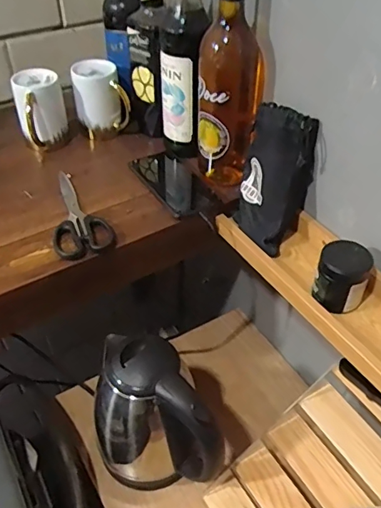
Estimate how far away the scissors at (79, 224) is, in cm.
64.4
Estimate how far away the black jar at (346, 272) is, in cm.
56.8
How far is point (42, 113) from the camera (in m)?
0.705
